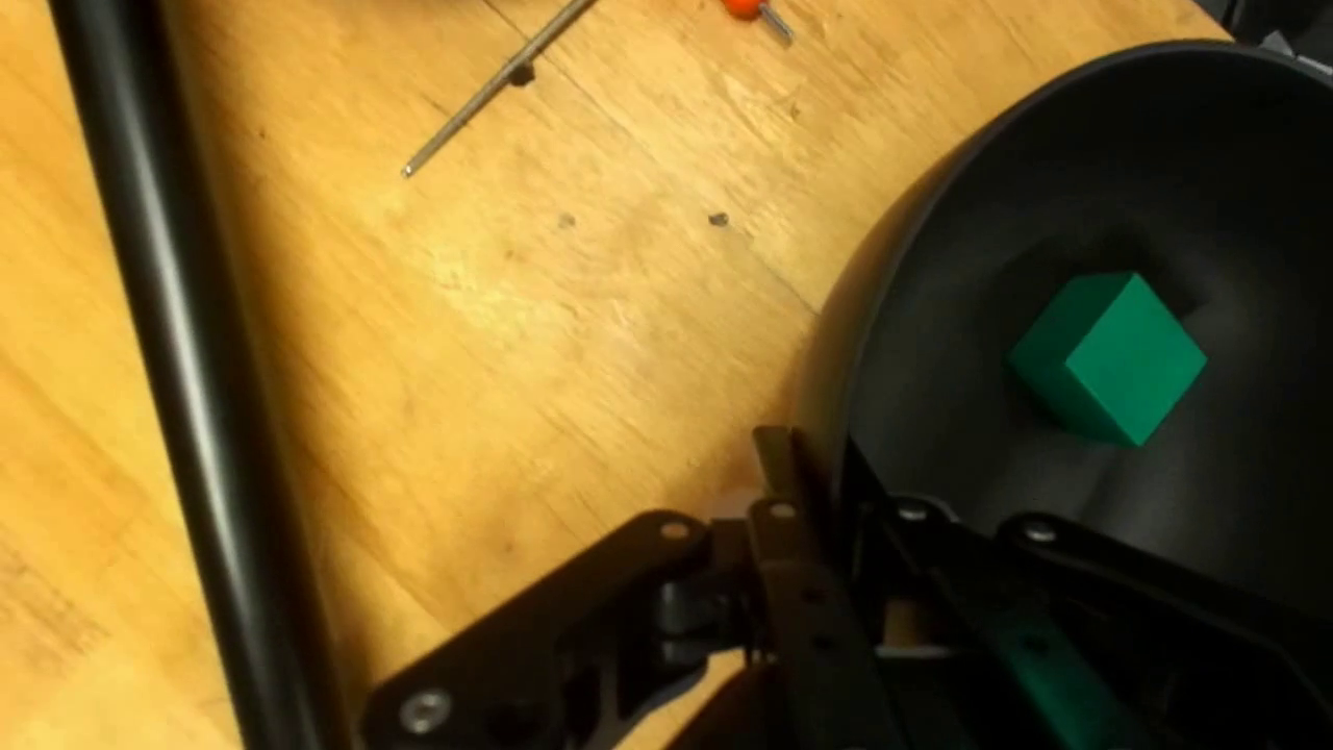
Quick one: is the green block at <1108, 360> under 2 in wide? yes
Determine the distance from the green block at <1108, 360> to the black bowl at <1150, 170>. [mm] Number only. 44
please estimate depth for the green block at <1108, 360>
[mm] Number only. 179
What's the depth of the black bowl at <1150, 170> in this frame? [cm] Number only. 17.2
